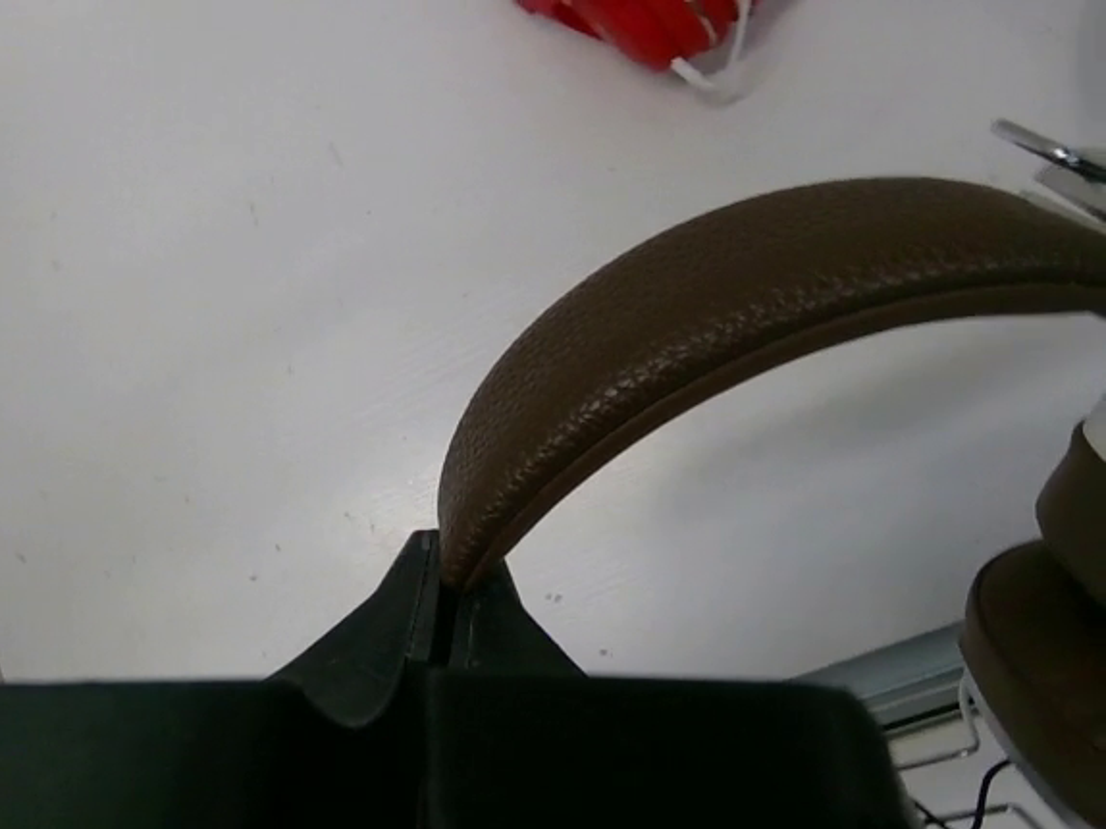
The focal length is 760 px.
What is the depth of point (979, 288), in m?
0.090
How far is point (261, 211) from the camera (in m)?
0.472
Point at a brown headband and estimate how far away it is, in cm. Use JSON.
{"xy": [779, 278], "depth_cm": 9.2}
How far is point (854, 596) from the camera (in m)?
0.385
